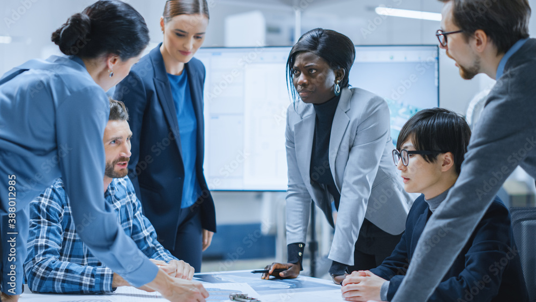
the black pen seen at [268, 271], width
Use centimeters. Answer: 0.8 centimeters
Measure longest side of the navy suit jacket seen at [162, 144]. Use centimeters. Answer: 70.7 centimeters
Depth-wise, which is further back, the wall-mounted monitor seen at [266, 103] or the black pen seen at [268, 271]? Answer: The wall-mounted monitor
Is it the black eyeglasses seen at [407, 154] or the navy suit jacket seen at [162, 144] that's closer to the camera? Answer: The black eyeglasses
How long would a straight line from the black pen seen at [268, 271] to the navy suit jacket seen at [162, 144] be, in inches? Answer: 24.5 inches
